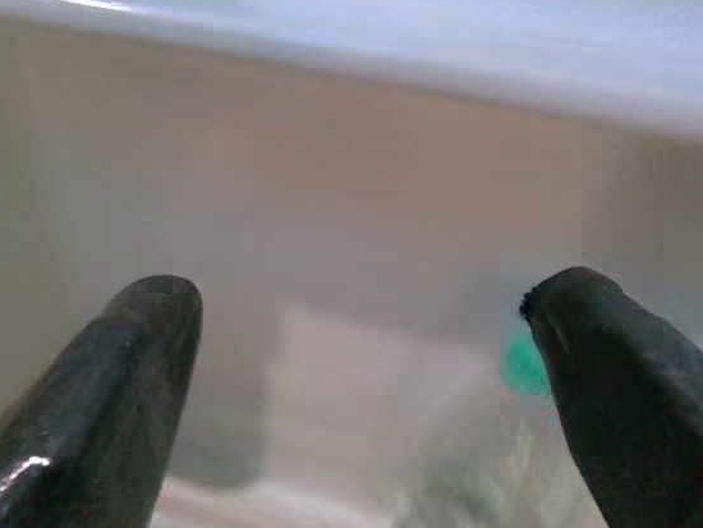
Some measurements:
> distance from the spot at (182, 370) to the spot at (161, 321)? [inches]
0.4 in
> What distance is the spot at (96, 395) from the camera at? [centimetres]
5.9 cm
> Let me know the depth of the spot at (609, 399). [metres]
0.074 m
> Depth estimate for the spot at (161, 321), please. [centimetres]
7.8 cm
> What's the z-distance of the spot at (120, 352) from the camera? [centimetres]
6.5 cm
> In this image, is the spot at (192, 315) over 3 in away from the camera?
yes
